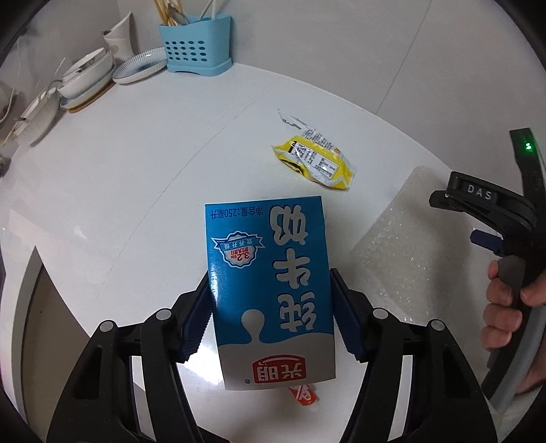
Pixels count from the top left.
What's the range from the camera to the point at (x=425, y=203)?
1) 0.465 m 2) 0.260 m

2)

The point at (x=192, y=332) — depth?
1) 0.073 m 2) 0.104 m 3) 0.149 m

1)

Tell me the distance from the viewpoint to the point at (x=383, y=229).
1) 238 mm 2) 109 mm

1)

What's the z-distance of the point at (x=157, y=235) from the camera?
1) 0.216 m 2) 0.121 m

1)

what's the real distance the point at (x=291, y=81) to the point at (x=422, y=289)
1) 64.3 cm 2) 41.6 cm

2)

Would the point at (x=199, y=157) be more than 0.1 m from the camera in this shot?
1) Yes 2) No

1)

